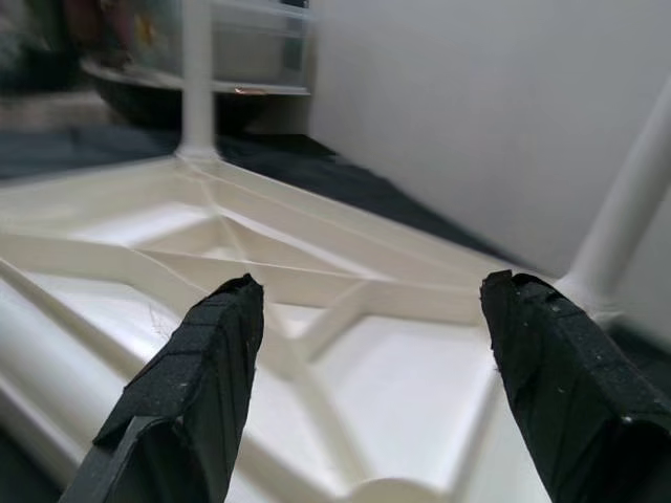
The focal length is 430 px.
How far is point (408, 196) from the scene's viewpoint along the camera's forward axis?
0.732 m

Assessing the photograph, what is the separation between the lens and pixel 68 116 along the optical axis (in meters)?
1.006

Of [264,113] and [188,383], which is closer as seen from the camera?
[188,383]

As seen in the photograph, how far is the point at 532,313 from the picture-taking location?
0.268 feet

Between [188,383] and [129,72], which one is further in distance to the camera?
[129,72]

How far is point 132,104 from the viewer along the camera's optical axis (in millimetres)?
839

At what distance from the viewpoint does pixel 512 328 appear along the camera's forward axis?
90 mm

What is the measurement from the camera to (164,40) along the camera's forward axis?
2.668 feet

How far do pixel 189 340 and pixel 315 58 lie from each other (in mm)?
919

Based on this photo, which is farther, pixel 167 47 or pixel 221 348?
pixel 167 47

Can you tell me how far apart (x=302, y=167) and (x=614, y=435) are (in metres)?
0.744

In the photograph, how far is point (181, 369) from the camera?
67mm

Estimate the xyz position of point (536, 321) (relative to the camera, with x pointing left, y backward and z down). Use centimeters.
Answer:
(-3.6, -8.0, 1.4)

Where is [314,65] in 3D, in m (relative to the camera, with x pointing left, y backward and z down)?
(0.053, -0.903, -0.379)

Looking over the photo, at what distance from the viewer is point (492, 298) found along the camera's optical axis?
0.335 ft

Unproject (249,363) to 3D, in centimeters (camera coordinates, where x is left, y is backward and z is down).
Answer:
(2.0, -9.5, 2.6)

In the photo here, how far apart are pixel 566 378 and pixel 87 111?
1203 millimetres

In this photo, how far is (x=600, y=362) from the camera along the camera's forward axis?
0.066 metres

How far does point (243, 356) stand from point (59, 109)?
3.762 ft

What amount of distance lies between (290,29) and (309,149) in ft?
0.768

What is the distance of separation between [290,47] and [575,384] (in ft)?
3.003
